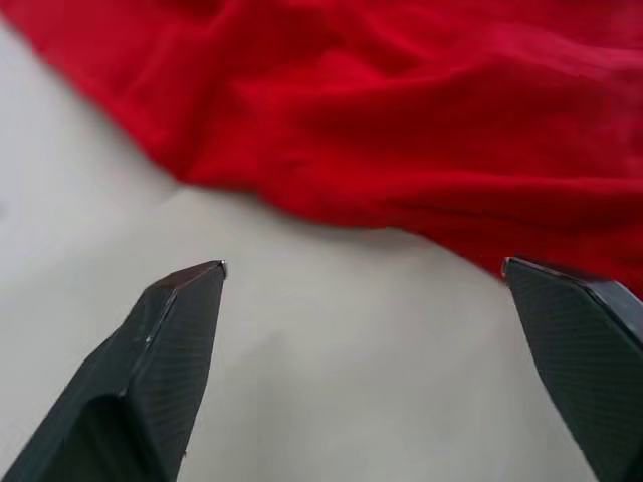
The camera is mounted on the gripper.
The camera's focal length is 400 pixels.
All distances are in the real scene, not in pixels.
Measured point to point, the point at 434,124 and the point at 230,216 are 3.1 in apart.
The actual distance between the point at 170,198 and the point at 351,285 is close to 3.2 in.
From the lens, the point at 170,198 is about 6.2 in away.
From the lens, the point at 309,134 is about 5.3 in away.
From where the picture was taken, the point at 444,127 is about 4.8 in away.
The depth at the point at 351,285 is 5.1 in.
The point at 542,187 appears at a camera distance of 4.2 in.
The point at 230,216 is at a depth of 5.8 in.
